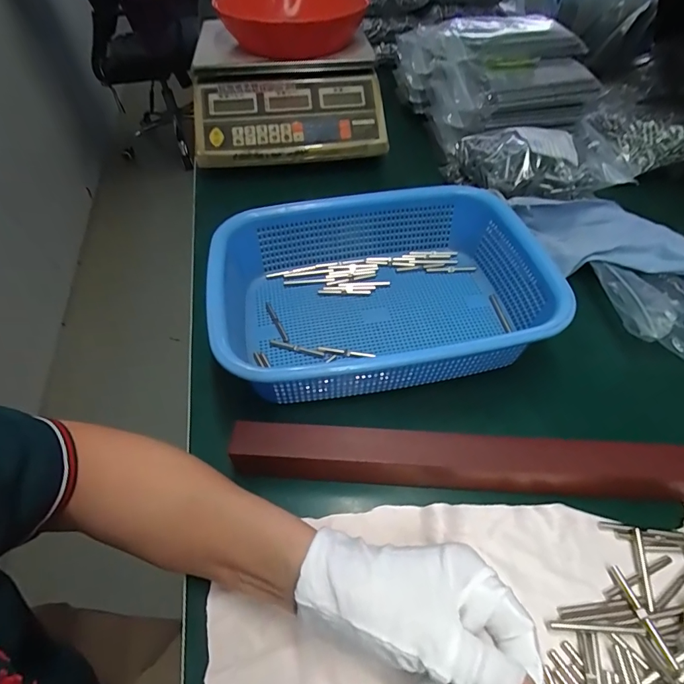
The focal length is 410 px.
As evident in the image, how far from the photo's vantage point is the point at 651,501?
294 millimetres

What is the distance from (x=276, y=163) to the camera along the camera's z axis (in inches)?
21.92

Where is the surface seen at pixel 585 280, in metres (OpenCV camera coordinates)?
(0.252, -0.064, 0.428)

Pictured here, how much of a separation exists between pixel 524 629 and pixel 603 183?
1.525 ft

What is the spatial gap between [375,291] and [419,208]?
3.91 inches

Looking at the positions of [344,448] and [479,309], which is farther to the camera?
[479,309]

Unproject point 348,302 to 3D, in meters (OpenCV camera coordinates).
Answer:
(0.006, -0.040, 0.423)

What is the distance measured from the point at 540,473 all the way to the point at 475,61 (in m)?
0.532

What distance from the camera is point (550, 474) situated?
29.1cm

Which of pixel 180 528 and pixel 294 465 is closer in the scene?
pixel 180 528

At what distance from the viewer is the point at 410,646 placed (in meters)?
0.178

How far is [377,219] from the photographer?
434mm

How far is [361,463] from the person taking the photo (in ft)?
0.929

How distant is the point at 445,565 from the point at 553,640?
108 mm

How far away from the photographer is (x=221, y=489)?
0.254 meters

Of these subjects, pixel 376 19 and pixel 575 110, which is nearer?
pixel 575 110

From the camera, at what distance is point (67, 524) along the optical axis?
0.911 ft

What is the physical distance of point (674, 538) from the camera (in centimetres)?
27.8

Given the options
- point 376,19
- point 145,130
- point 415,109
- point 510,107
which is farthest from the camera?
point 145,130

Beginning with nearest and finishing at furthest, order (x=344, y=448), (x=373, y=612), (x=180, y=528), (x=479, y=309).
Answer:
(x=373, y=612), (x=180, y=528), (x=344, y=448), (x=479, y=309)

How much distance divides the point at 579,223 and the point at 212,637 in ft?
1.727

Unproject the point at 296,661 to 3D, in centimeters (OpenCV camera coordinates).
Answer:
(-2.7, 18.7, 24.2)

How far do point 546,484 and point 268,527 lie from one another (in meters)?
0.198
